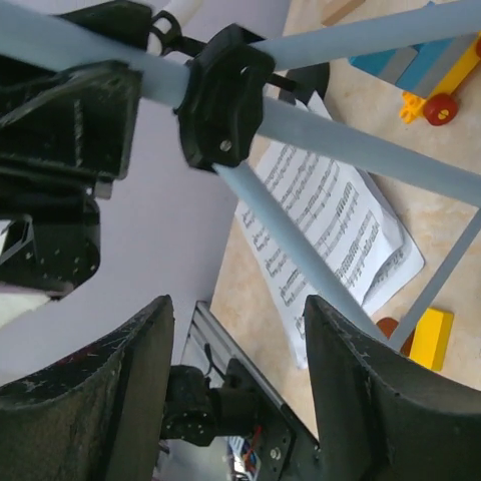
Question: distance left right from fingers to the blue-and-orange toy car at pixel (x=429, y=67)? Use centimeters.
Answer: right by 15.5cm

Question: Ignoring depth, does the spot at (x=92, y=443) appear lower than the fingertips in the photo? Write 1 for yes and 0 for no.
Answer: 1

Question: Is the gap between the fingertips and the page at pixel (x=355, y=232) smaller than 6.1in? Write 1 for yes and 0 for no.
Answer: 0

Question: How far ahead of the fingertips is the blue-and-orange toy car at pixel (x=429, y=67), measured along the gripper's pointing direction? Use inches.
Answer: 10.5in

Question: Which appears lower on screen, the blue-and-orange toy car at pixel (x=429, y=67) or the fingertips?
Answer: the fingertips

